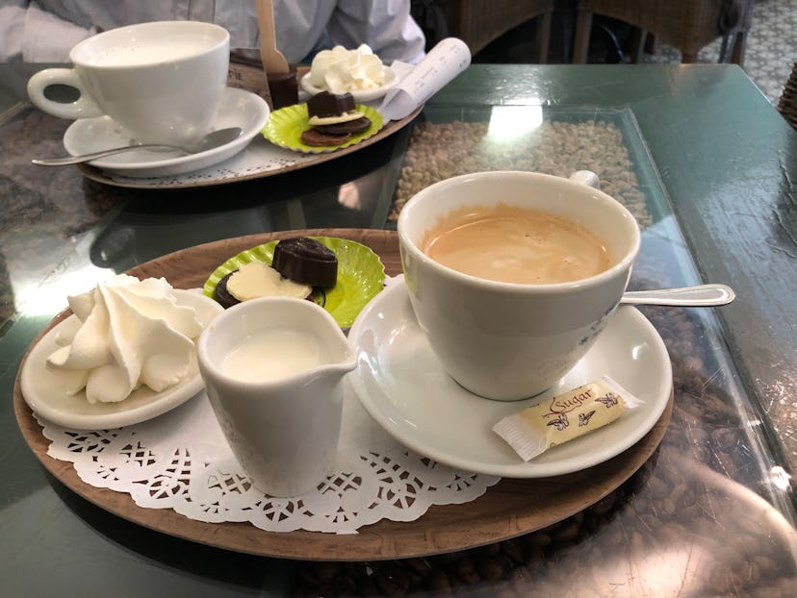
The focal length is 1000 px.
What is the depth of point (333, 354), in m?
0.407
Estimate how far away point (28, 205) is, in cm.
68.0
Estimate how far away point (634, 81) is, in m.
0.821
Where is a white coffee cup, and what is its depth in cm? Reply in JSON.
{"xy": [503, 311], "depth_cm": 40.3}
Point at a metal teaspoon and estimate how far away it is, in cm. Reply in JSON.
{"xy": [187, 150], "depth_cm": 68.9}
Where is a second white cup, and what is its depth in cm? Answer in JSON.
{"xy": [145, 79], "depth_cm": 63.4}
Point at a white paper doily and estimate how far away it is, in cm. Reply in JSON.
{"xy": [225, 488], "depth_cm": 42.0}
